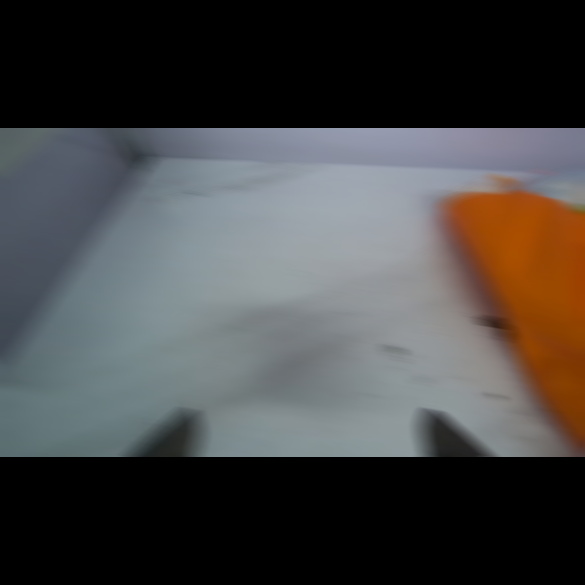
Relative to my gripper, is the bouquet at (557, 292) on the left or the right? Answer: right
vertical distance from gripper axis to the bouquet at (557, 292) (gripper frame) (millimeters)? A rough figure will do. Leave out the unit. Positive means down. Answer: -7
